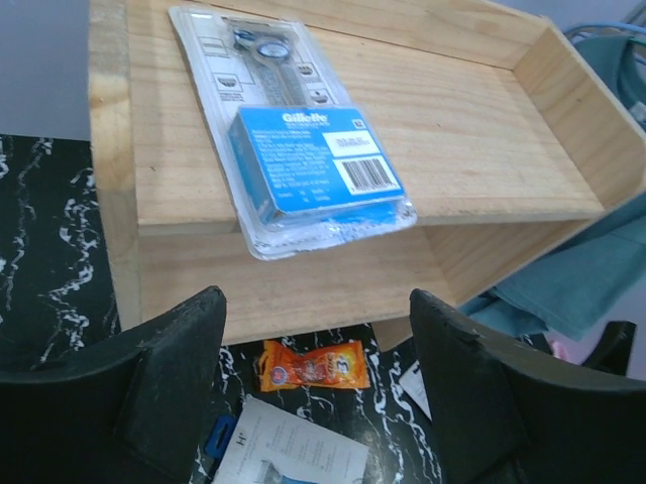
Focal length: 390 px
- What is the distance between the surface at column 266, row 315 and the surface at column 469, row 102, measured point to point? Roughly is fine. Say it as you would aloud.
- Twenty-eight centimetres
- Find the depth of the surface at column 522, row 309. Roughly is fine. Say it as you would aloud.
- Sixty-nine centimetres
- Measure the surface at column 330, row 62 to the surface at column 522, row 309, straight line. Roughly is fine. Say it as you would aloud.
- Fifty-eight centimetres
- Depth of the surface at column 266, row 315 from the viewer? Roughly is fine. Say it as you would aloud.
- Forty-one centimetres
- I need the actual distance from the surface at column 568, row 113 to the surface at column 267, row 263, not the on-screen one. Roughly is fine. Say it as you would aloud.
- Thirty-three centimetres
- What's the distance from my viewpoint to the surface at column 469, row 102? Roughly is fine. Say it as you would aloud.
- Thirty-five centimetres
- Answer this for the image: the surface at column 73, row 37 closer to the camera than the surface at column 568, row 113?
- No
- Judge whether the surface at column 330, row 62 lies more than 40 centimetres away from the camera.
- No
